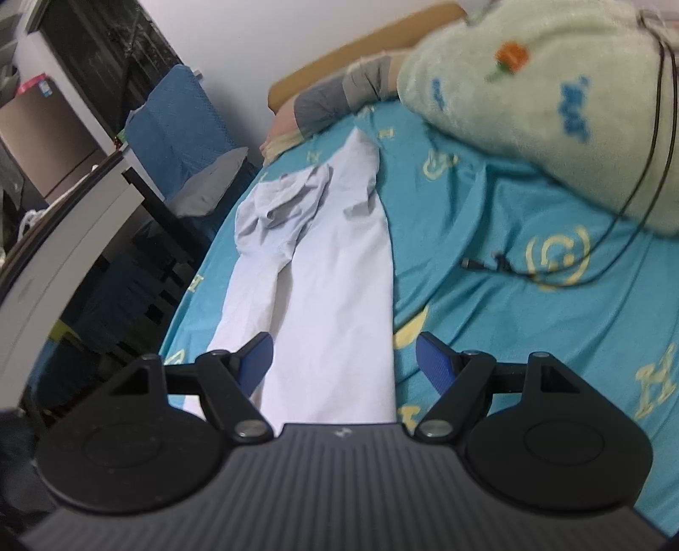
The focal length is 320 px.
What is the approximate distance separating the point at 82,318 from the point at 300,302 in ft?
3.908

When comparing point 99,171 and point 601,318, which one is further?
point 99,171

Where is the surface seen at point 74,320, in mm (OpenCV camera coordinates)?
(-1120, 235, 941)

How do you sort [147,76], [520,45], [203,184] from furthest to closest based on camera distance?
[147,76] > [203,184] > [520,45]

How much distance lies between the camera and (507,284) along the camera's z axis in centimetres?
28.9

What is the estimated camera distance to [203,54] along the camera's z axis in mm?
1142

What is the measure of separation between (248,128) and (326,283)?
134.4cm

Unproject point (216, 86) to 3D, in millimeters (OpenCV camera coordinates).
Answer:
(-621, -854, 1270)

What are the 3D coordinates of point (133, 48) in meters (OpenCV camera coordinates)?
(-1.208, -1.227, 1.186)

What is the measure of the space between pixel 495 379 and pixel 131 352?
1494mm

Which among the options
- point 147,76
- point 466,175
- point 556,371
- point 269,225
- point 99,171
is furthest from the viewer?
point 147,76

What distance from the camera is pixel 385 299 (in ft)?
1.045

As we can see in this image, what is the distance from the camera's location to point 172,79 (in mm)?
1069

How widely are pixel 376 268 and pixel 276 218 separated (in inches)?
8.86

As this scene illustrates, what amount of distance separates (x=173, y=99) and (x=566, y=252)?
59.70 inches

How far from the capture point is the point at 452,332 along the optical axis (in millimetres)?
270

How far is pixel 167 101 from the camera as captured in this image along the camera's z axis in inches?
45.54

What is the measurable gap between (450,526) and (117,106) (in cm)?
231.2

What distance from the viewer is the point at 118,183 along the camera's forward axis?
808mm

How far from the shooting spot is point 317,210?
47.2 cm

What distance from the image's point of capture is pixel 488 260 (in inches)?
12.41

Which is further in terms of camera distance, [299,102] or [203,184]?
[203,184]

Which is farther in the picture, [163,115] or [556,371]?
[163,115]
